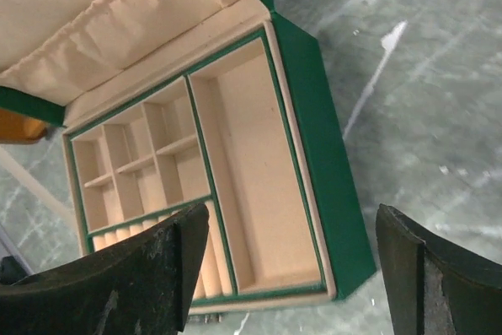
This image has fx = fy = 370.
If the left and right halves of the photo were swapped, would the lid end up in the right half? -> Yes
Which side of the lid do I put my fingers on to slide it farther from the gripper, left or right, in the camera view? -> Right
